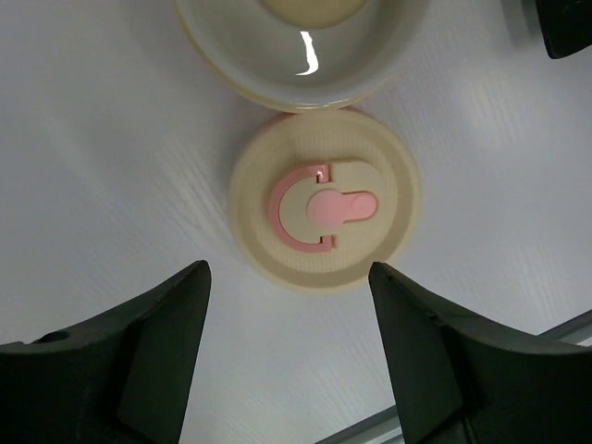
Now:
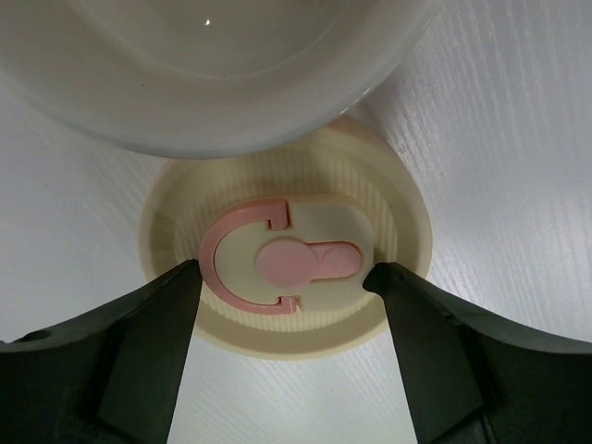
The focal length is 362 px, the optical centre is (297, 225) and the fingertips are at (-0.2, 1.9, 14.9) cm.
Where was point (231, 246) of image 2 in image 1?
[292, 195]
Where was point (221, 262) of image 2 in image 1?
[284, 209]
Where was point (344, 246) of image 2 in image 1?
[366, 194]
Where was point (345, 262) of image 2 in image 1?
[366, 206]
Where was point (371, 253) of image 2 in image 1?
[382, 200]
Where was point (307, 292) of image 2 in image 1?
[340, 232]
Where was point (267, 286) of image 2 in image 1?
[313, 227]
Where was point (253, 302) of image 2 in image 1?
[303, 242]
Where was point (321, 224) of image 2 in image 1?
[352, 178]
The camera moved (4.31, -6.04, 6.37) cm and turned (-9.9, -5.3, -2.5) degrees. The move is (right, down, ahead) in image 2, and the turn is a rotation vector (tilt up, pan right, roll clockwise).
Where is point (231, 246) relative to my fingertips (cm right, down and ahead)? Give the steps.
Match in image 1: (292, 195)
Lens distortion: small
Without the rotation = (292, 195) rotated by (9.9, 5.3, 2.5) degrees = (329, 131)
Shift in y = 131 - 246 = -115 px
Pixels from centre = 131 - 225 = -94 px
Depth = (focal length * move down - pixels from centre * move ahead) / shift = (362 * (-6.04) - (-94) * 6.37) / (-115) = (-2186.48 - (-598.78)) / (-115) = -1587.7 / (-115) = 13.8 cm
Right of the camera = (x - centre x) * depth / focal length = (231 - 297) * 13.8 / 362 = -2.5 cm
Down from the camera = (y - centre y) * depth / focal length = (246 - 225) * 13.8 / 362 = 0.8 cm
From the fingertips = (right, down, depth) - fingertips = (-2.5, 0.8, 13.8) - (-0.2, 1.9, 14.9) = (-2.3, -1.1, -1.1) cm
Between the fingers? maybe
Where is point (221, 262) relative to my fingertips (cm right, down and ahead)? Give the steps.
Match in image 1: (284, 209)
Lens distortion: small
Without the rotation = (284, 209) rotated by (9.9, 5.3, 2.5) degrees = (320, 145)
Shift in y = 145 - 262 = -117 px
Pixels from centre = 145 - 225 = -80 px
Depth = (focal length * move down - pixels from centre * move ahead) / shift = (362 * (-6.04) - (-80) * 6.37) / (-117) = (-2186.48 - (-509.6)) / (-117) = -1676.88 / (-117) = 14.3 cm
Right of the camera = (x - centre x) * depth / focal length = (221 - 297) * 14.3 / 362 = -3.0 cm
Down from the camera = (y - centre y) * depth / focal length = (262 - 225) * 14.3 / 362 = 1.5 cm
From the fingertips = (right, down, depth) - fingertips = (-3.0, 1.5, 14.3) - (-0.2, 1.9, 14.9) = (-2.8, -0.4, -0.6) cm
Between the fingers? maybe
